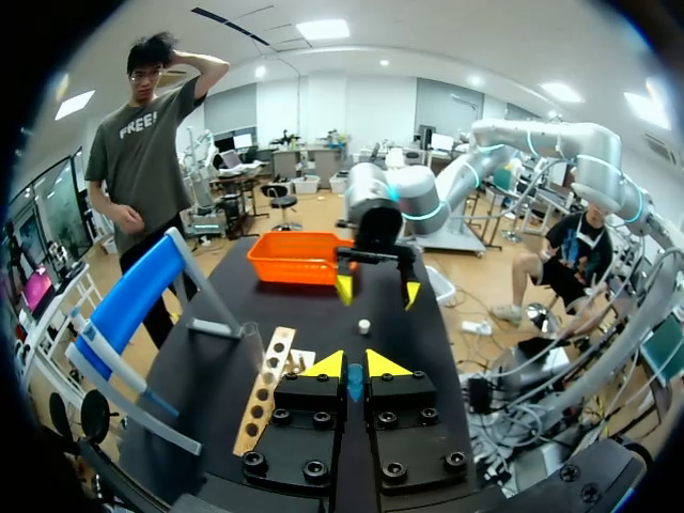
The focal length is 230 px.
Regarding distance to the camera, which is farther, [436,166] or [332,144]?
[436,166]

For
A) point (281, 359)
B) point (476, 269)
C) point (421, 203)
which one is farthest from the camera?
point (476, 269)

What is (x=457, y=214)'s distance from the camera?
229.8 centimetres

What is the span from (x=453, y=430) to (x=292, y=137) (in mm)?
4624

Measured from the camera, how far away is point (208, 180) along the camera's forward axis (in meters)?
2.38

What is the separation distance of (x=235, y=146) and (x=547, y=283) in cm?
630.5

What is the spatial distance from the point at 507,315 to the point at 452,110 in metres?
4.88

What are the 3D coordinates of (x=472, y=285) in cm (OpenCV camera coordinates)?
(106.2, 16.6, 181.9)

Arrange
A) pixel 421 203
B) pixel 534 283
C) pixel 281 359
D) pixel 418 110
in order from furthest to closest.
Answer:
pixel 418 110
pixel 534 283
pixel 421 203
pixel 281 359

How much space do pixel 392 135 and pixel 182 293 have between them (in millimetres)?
5227

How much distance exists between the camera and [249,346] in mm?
237

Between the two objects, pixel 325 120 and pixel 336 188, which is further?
pixel 325 120

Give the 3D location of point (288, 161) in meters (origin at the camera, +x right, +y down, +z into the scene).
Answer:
(-1.139, -1.842, 3.553)

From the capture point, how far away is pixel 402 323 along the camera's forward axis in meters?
0.51

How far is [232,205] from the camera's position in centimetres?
253.5

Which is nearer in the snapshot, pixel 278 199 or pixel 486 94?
pixel 278 199

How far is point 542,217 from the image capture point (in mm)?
3279

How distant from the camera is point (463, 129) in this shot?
4206 millimetres

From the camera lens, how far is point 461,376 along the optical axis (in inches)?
40.27

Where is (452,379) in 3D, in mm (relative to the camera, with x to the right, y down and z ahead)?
(200, 227, 386)

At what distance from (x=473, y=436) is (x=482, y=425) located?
74mm

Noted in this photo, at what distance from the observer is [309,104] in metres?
3.99

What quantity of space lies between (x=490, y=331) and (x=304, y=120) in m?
5.33
